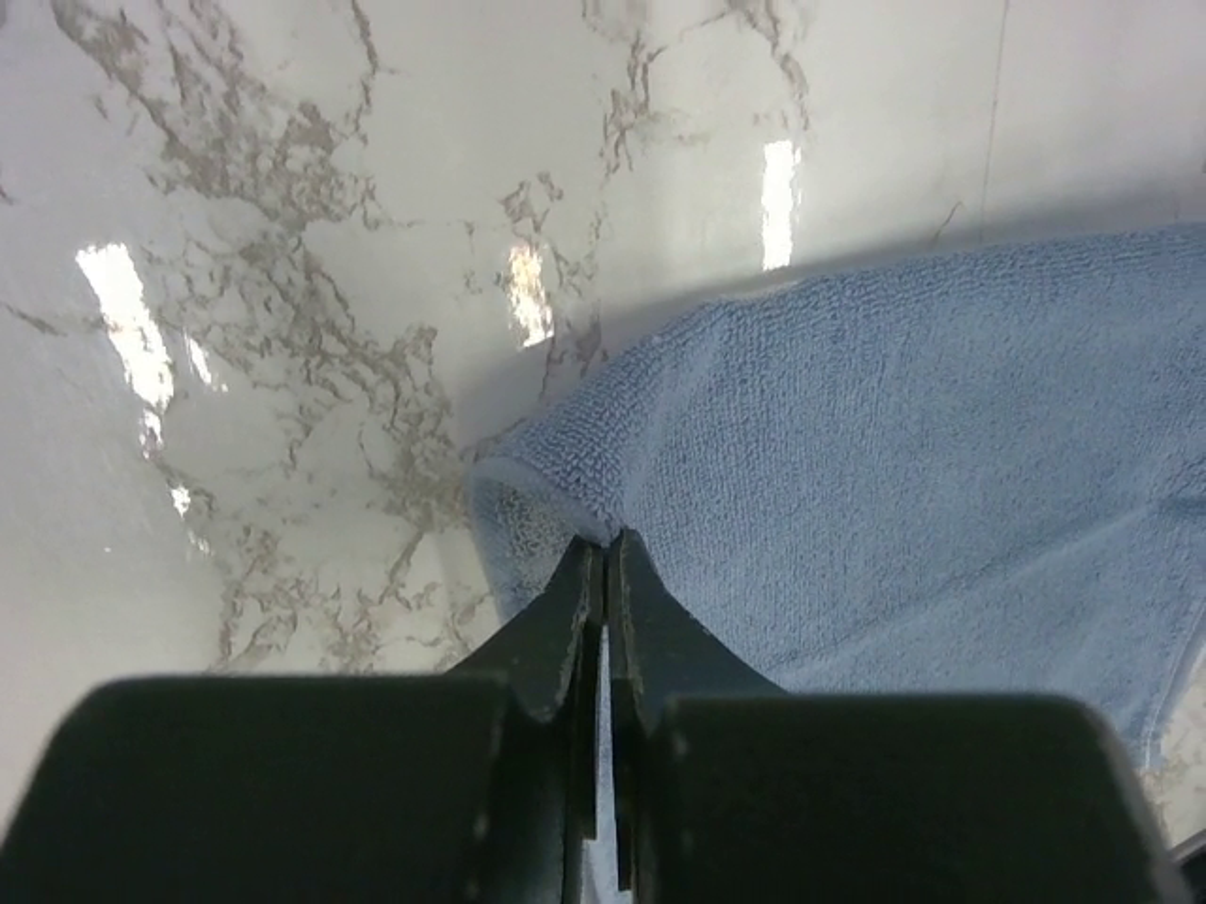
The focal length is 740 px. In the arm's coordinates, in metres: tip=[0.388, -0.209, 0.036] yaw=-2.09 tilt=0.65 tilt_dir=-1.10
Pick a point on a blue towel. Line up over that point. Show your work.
Blue towel: pixel (914, 475)
Spot straight below the gripper: (564, 501)
Offset right in the picture ≈ 0.104 m
Offset up in the picture ≈ -0.010 m, ignoring height (the point only appears above the landing spot because of the viewpoint)
Picture right, in the arm's axes = (cos(yaw), sin(yaw)) = (cos(-2.09), sin(-2.09)) = (-0.496, -0.868)
Picture up, in the arm's axes = (-sin(yaw), cos(yaw)) = (0.868, -0.496)
Move = offset right * picture right + offset up * picture up = 0.104 * (-0.496, -0.868) + (-0.010) * (0.868, -0.496) = (-0.060, -0.085) m
Target = tip + move = (0.388, -0.209) + (-0.060, -0.085) = (0.328, -0.294) m
Length of the move = sqrt((-0.060)^2 + (-0.085)^2) = 0.104 m
Already lined up (within 0.02 m)? 0.104 >= 0.02, so no
